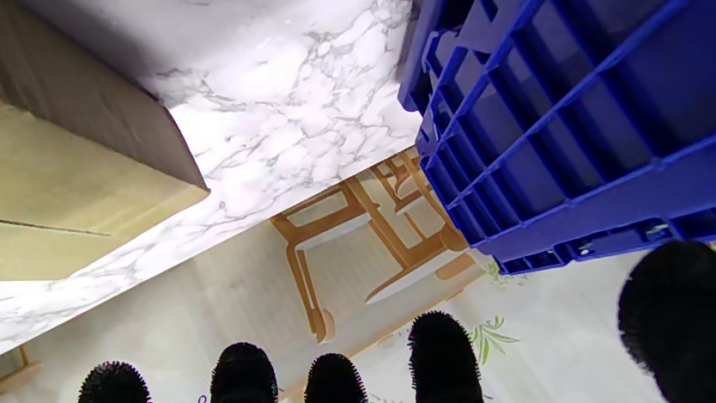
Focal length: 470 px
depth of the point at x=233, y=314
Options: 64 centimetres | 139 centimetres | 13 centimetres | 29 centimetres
64 centimetres
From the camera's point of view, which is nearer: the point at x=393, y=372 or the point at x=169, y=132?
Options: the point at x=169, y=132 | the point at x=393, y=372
the point at x=169, y=132
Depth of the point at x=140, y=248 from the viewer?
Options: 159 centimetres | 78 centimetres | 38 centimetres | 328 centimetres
38 centimetres
